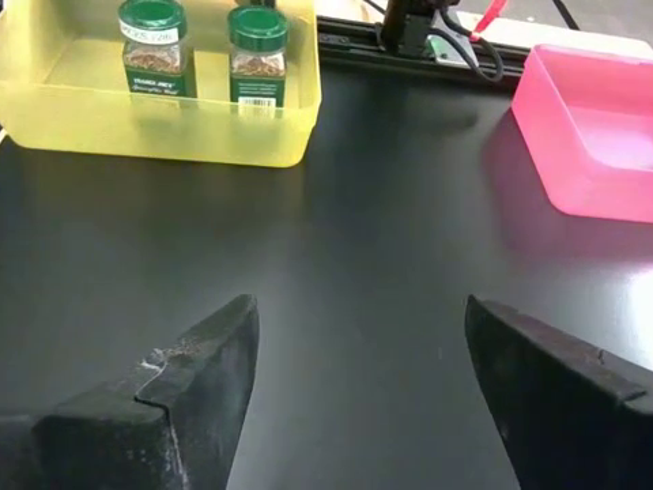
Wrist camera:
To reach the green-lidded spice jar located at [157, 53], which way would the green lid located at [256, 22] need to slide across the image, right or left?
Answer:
Left
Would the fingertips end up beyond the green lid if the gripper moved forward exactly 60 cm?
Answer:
Yes
